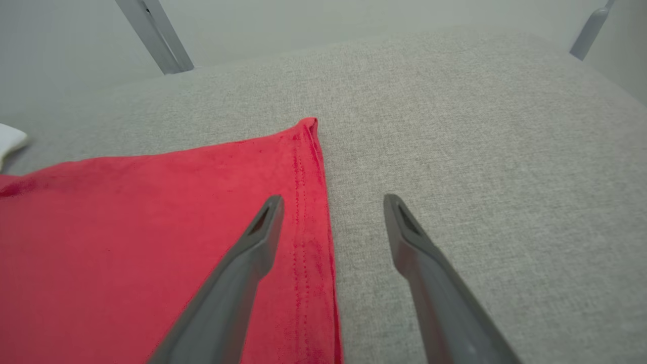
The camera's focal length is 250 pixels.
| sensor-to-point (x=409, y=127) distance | 17.3 cm |
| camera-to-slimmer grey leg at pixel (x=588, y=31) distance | 57.3 cm |
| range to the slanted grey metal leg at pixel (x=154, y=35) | 51.0 cm |
